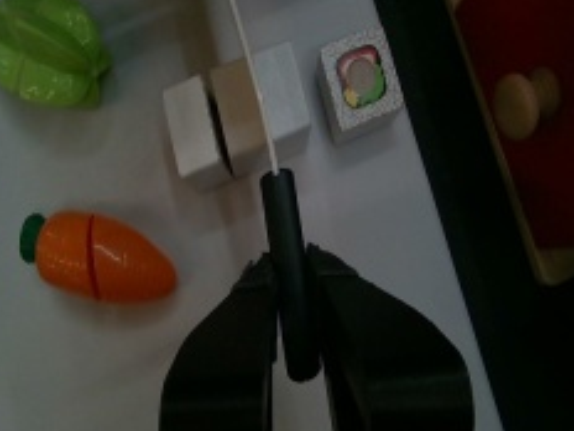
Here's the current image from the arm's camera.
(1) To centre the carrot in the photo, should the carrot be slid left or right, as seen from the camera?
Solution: right
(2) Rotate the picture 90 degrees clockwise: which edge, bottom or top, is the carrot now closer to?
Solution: top
